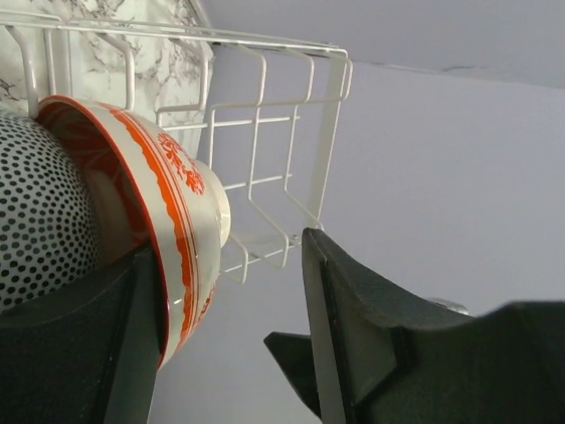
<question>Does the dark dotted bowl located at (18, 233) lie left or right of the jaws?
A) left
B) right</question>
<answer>A</answer>
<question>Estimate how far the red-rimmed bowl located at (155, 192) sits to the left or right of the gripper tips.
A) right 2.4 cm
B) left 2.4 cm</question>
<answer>B</answer>
